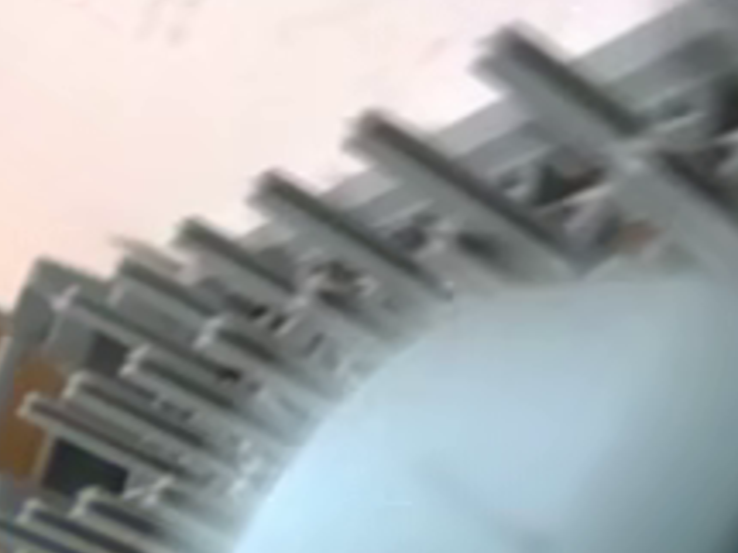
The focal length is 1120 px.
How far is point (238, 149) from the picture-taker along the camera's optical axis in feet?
1.530

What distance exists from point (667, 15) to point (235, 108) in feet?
0.538

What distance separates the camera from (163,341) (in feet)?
1.654

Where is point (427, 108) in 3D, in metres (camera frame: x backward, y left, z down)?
(-0.415, -0.018, -0.058)

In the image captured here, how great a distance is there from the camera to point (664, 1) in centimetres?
34.5

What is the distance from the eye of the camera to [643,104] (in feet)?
1.133

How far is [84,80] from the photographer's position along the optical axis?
0.449 meters

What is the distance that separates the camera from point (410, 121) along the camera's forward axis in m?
0.422

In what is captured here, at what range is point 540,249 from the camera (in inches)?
13.40

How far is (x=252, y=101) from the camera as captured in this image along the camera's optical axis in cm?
43.4

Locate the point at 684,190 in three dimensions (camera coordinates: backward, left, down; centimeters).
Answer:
(-24.5, -6.1, -1.6)

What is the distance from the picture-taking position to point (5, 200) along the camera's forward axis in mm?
558

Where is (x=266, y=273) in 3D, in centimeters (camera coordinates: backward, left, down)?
(-41.7, 3.9, -0.1)
